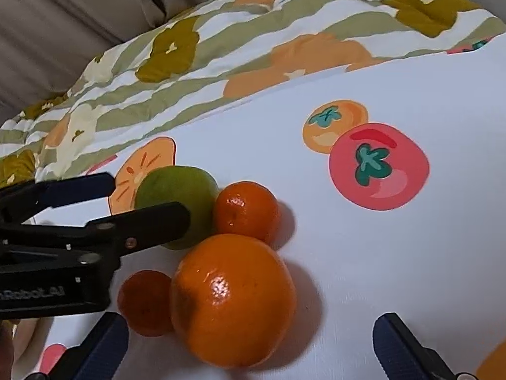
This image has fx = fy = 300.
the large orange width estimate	5.5 centimetres
